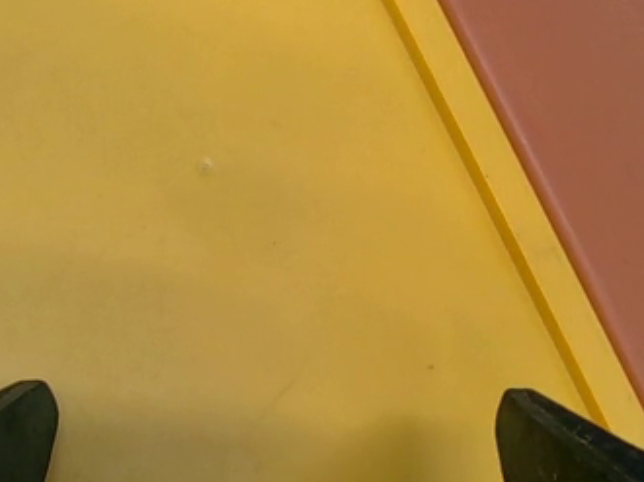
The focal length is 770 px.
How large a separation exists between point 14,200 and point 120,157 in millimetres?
24

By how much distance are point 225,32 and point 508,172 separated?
77mm

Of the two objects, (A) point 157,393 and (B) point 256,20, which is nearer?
(A) point 157,393

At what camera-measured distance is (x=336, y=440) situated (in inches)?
6.40

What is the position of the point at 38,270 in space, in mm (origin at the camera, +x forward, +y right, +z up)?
(150, -57, -6)

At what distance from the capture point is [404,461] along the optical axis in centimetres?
16.7

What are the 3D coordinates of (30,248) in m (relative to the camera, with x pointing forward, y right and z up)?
(0.151, -0.058, -0.002)

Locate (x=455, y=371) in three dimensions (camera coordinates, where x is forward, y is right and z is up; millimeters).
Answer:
(177, 31, -31)

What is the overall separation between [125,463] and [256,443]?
0.089 feet

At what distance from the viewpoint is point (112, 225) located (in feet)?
0.521

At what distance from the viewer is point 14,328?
145 mm

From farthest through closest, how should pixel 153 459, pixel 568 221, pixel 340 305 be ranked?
pixel 568 221
pixel 340 305
pixel 153 459

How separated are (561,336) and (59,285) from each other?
11.8 cm

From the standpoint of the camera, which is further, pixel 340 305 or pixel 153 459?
pixel 340 305

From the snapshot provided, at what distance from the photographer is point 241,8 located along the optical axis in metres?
0.184

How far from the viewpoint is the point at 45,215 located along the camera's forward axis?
15.4cm

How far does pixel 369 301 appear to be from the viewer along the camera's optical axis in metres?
0.175

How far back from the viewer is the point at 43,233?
0.502 ft

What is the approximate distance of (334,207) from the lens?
0.586 ft

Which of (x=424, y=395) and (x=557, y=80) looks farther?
(x=557, y=80)

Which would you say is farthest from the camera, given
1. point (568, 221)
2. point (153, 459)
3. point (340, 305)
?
point (568, 221)

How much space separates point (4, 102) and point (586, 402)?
15.0 cm

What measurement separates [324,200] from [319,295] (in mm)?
23
